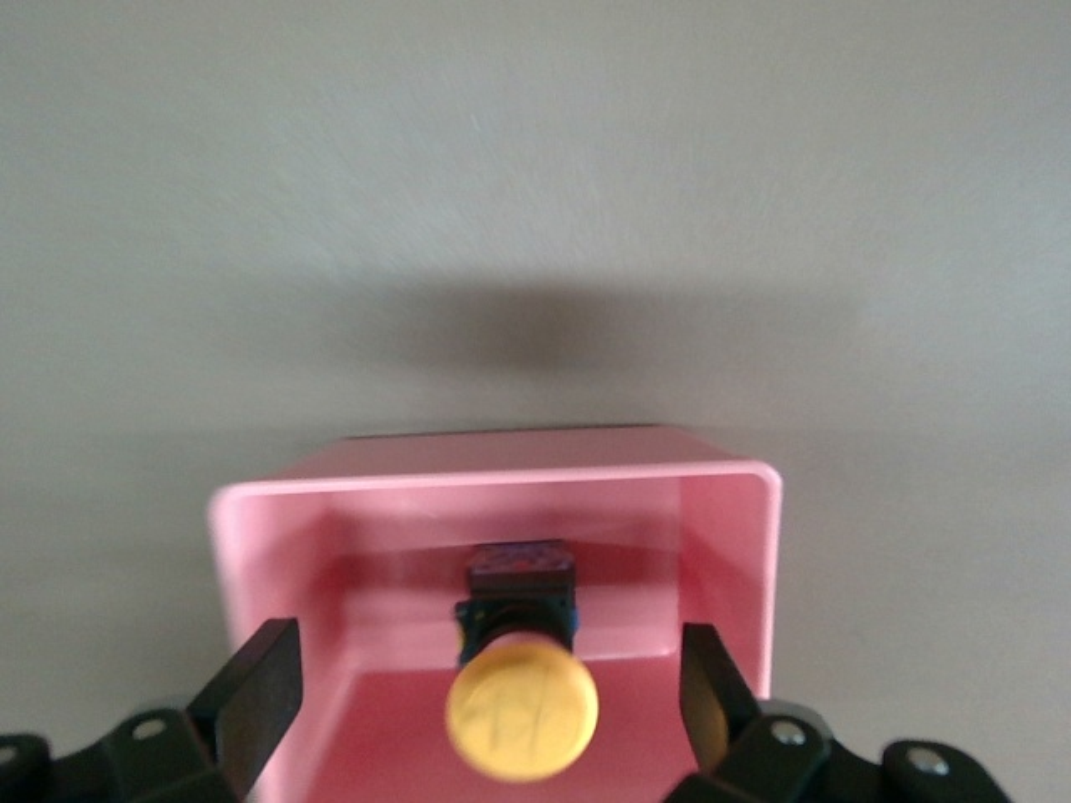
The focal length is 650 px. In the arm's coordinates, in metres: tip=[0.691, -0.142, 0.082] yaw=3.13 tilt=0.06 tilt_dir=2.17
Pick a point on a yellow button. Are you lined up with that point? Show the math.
Yellow button: pixel (521, 708)
Spot straight below the gripper: (501, 525)
Gap right in the image ≈ 0.006 m
Gap up in the image ≈ -0.017 m
Image right, in the arm's axes = (cos(yaw), sin(yaw)) = (cos(3.13), sin(3.13)) = (-1.000, 0.012)
Image up, in the arm's axes = (-sin(yaw), cos(yaw)) = (-0.012, -1.000)
Move = gap right · image right + gap up · image up = 0.006 · (-1.000, 0.012) + (-0.017) · (-0.012, -1.000) = (-0.006, 0.017) m
New position = tip + move = (0.691, -0.142) + (-0.006, 0.017) = (0.685, -0.125) m
Length of the move = √((-0.006)² + 0.017²) = 0.018 m
Lined up (within 0.02 m)? 0.018 < 0.02, so yes
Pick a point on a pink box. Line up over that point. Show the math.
Pink box: pixel (504, 477)
Spot straight below the gripper: (501, 525)
Gap right in the image ≈ 0.003 m
Gap up in the image ≈ 0.038 m
Image right, in the arm's axes = (cos(yaw), sin(yaw)) = (cos(3.13), sin(3.13)) = (-1.000, 0.012)
Image up, in the arm's axes = (-sin(yaw), cos(yaw)) = (-0.012, -1.000)
Move = gap right · image right + gap up · image up = 0.003 · (-1.000, 0.012) + 0.038 · (-0.012, -1.000) = (-0.003, -0.038) m
New position = tip + move = (0.691, -0.142) + (-0.003, -0.038) = (0.688, -0.180) m
Length of the move = √((-0.003)² + (-0.038)²) = 0.038 m
Lined up before moving (within 0.02 m)? 0.038 ≥ 0.02, so no
